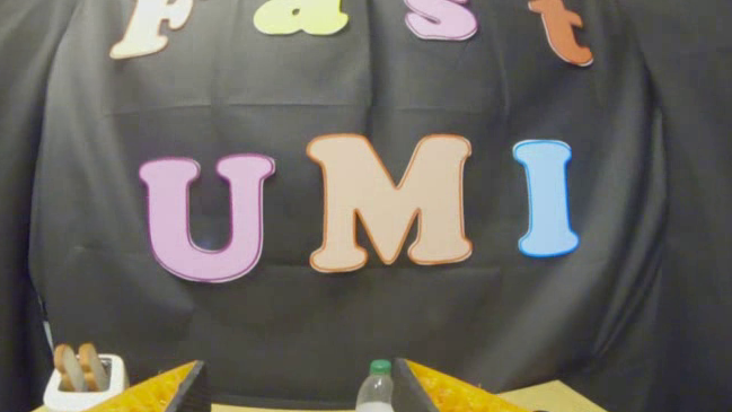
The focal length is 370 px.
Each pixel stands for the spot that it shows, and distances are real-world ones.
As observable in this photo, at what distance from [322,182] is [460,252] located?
0.338 metres

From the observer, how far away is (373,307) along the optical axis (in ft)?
2.438

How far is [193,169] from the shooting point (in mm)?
731

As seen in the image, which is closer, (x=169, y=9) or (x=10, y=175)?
(x=10, y=175)

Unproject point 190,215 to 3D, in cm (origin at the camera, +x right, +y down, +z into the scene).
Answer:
(-37.5, 2.0, 72.9)

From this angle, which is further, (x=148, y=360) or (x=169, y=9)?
(x=169, y=9)

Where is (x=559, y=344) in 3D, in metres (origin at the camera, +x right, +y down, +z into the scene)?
(0.485, 0.370, 0.748)

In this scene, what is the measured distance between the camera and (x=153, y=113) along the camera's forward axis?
0.735 metres

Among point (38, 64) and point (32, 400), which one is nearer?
point (32, 400)

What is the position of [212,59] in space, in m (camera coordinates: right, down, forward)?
(-0.349, -0.407, 0.760)

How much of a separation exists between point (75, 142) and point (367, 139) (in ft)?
2.360

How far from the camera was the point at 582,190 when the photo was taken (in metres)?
0.799

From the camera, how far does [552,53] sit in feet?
2.716

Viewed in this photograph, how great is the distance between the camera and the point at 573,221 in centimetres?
78.9

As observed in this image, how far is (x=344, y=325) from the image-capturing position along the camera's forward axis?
0.735 metres

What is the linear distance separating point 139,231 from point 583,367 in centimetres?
116.8

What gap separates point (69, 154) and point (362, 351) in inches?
35.18

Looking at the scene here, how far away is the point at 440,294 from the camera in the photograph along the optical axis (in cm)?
75.7

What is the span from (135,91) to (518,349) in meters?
1.149

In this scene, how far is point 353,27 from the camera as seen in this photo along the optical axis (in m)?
0.794

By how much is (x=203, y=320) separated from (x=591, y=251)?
36.14 inches
